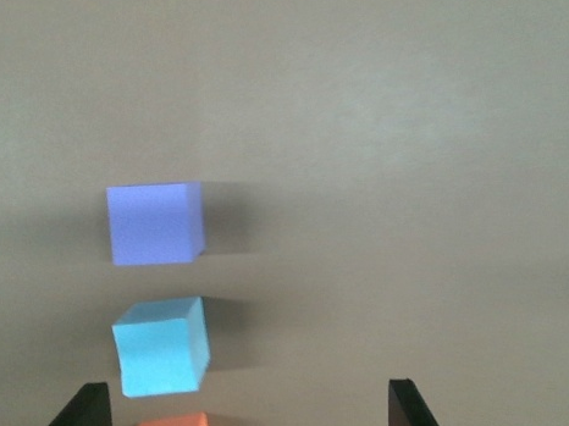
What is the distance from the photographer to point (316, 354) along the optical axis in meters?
0.42

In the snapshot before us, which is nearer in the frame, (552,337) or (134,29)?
(134,29)

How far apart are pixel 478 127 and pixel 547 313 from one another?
0.18 metres

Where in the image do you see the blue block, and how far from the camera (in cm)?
(163,344), 36.3 cm

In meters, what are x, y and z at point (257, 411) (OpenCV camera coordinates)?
(-0.025, 0.183, 0.431)

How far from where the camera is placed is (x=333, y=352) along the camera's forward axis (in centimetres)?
42.4

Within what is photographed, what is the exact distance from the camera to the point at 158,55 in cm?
39.5

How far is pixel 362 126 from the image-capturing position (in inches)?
15.80

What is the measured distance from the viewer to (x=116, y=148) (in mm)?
404

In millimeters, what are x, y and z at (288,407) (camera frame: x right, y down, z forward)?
(4, 178, 430)

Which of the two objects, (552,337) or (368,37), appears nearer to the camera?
(368,37)

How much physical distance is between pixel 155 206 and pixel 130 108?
0.10m

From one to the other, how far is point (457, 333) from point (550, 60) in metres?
0.25

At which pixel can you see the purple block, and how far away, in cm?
(154,221), 35.0 cm

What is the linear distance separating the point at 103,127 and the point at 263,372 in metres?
0.26

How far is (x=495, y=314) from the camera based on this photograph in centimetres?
41.9

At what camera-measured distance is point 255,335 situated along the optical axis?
1.387ft

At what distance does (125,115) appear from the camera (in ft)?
1.31
